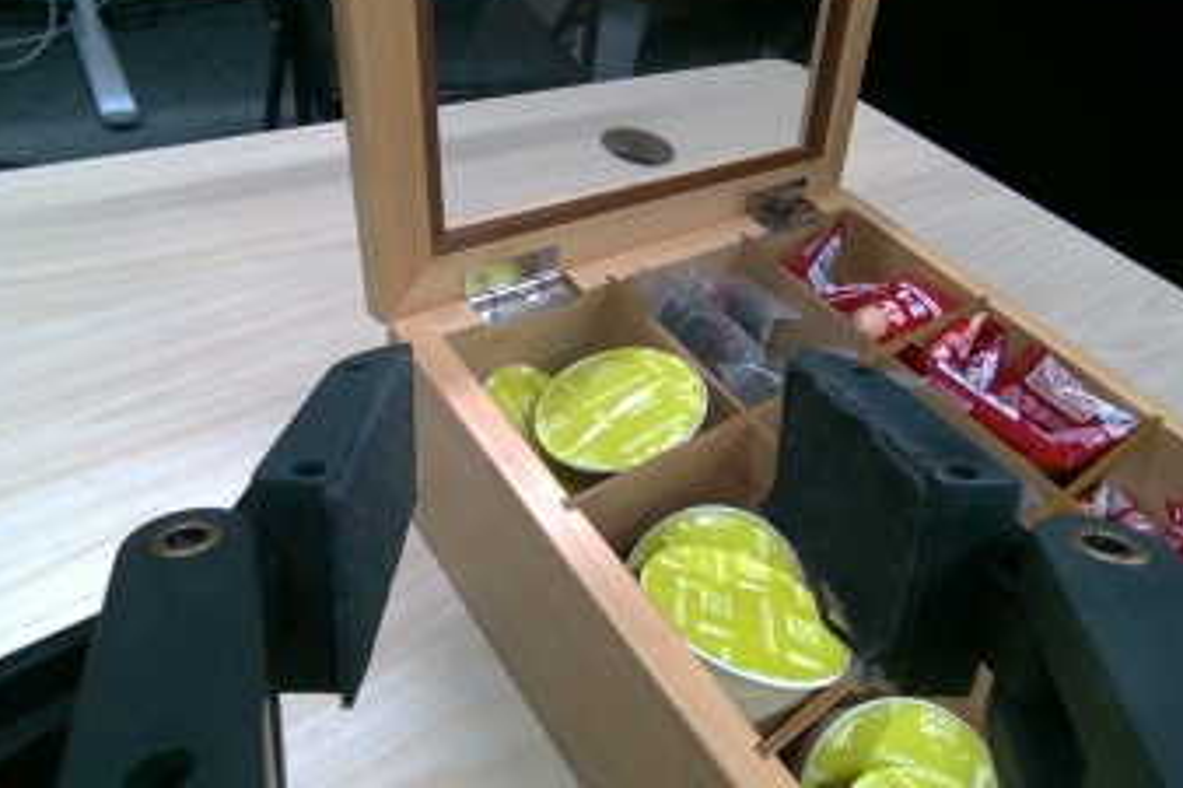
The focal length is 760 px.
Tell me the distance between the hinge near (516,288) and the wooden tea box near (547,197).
3.5 centimetres
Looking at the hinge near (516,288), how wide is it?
1.9 centimetres
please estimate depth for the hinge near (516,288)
25.2 centimetres
